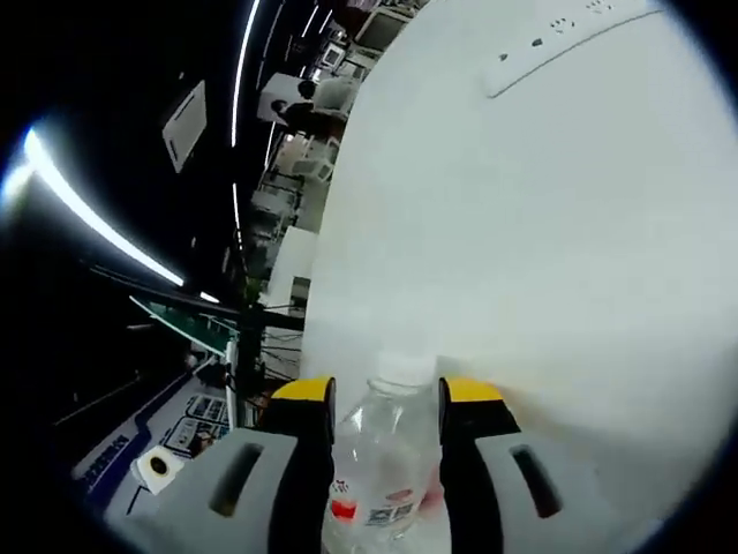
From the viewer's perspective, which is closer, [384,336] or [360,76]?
[384,336]

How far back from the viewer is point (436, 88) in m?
0.201

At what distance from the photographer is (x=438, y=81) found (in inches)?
7.84

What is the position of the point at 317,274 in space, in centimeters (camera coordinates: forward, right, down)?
(45.7, -12.4, 1.1)

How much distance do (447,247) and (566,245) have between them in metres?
0.078

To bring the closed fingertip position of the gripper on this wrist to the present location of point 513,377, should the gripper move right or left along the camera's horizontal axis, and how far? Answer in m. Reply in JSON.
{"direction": "right", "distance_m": 0.046}

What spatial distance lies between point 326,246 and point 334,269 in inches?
3.74

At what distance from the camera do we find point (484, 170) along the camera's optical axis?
130 mm

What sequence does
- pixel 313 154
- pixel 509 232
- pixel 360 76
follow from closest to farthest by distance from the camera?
pixel 509 232, pixel 360 76, pixel 313 154

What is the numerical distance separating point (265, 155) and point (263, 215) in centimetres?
134.1

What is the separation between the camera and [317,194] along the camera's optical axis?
14.477 feet

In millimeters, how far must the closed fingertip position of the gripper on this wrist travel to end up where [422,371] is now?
21

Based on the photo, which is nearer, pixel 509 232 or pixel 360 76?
pixel 509 232

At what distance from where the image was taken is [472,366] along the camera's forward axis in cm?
11.0

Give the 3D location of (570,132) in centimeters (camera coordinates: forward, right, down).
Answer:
(7.7, 9.0, -6.6)

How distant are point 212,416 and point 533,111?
399.9 centimetres

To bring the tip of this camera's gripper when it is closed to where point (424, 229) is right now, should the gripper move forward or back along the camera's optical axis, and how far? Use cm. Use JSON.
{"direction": "forward", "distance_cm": 4.8}

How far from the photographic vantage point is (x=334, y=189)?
1.633ft

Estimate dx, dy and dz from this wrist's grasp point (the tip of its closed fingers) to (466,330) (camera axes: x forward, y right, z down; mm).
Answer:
(-7, 33, -23)

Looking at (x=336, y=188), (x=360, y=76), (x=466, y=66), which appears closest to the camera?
(x=466, y=66)

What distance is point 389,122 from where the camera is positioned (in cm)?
30.1

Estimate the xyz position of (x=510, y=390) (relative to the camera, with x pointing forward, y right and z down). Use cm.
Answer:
(8.7, 5.6, 5.4)

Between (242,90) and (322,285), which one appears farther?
(242,90)

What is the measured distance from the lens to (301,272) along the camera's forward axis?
179.9 cm

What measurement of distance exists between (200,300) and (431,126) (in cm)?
61.1

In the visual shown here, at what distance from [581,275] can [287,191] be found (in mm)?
5460

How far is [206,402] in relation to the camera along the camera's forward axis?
268.1 centimetres
